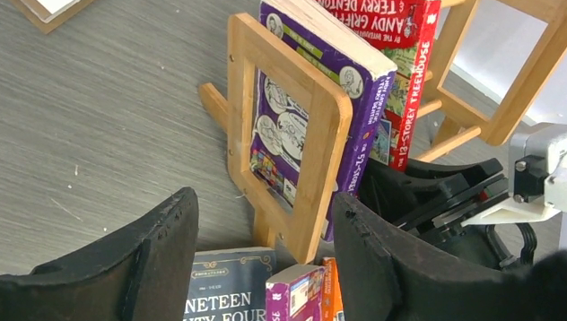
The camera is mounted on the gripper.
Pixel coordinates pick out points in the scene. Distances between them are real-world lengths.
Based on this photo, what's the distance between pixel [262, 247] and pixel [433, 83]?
I'd say 14.0 inches.
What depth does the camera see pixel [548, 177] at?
Approximately 8.5 inches.
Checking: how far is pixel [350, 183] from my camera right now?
Somewhere near 13.0 inches.
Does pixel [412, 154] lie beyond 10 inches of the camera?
Yes.
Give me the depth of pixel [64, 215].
It's about 14.9 inches away.
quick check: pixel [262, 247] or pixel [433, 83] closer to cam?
I'd say pixel [262, 247].
